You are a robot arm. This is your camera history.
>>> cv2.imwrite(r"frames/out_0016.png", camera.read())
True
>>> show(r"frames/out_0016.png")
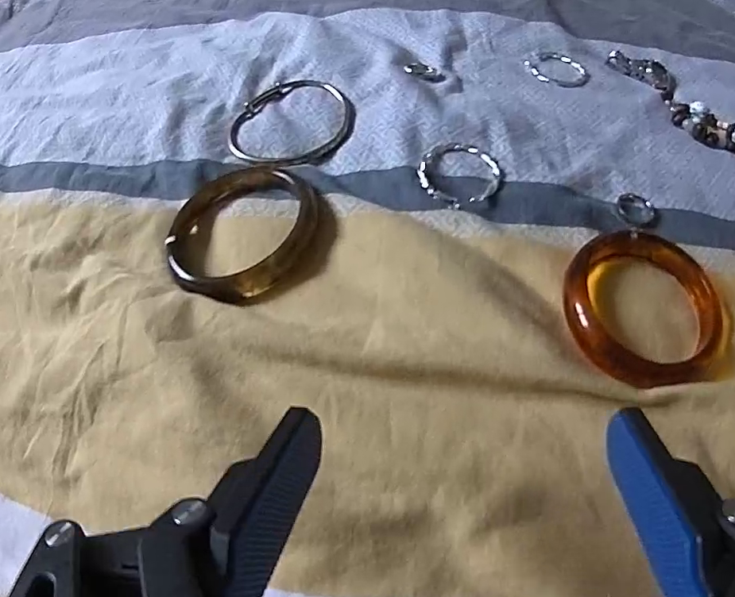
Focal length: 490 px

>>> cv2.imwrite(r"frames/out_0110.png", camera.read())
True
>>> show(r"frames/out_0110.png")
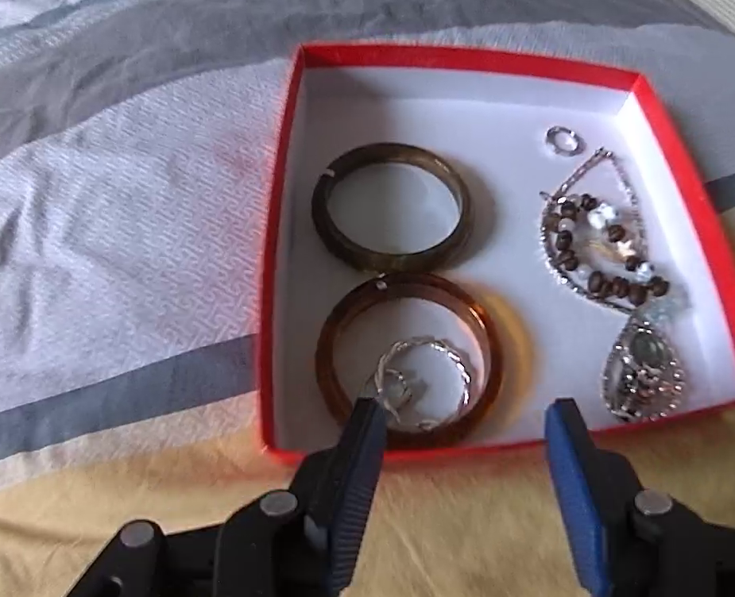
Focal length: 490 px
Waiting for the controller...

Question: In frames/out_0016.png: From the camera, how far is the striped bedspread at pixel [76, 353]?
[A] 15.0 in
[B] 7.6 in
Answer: [B] 7.6 in

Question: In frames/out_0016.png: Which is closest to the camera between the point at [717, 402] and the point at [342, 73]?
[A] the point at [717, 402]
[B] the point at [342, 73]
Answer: [A] the point at [717, 402]

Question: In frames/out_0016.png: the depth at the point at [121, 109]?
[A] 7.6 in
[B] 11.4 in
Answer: [B] 11.4 in

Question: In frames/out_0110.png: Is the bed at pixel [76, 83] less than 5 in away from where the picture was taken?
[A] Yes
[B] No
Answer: [B] No

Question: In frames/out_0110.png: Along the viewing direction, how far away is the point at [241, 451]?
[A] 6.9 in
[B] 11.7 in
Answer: [A] 6.9 in

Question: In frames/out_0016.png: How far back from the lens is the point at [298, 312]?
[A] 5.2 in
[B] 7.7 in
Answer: [B] 7.7 in

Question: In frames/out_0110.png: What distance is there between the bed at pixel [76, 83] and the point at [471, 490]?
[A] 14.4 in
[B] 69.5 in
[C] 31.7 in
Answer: [A] 14.4 in

